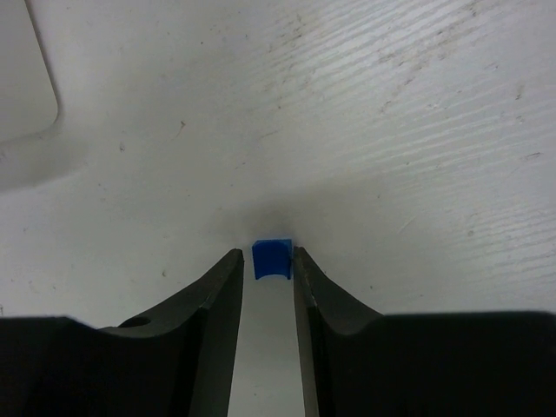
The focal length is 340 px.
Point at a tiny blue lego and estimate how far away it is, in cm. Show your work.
Position in the image: (271, 254)
Edge pixels: (272, 240), (272, 274)
Span in the image = 274 - 240 = 34 px
Real span ≈ 1.5 cm
Depth = focal length * real span / span in the image = 340 * 1.5 / 34 = 15.0 cm
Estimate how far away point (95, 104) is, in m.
0.156
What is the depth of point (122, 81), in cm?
15.2
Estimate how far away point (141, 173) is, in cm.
16.0
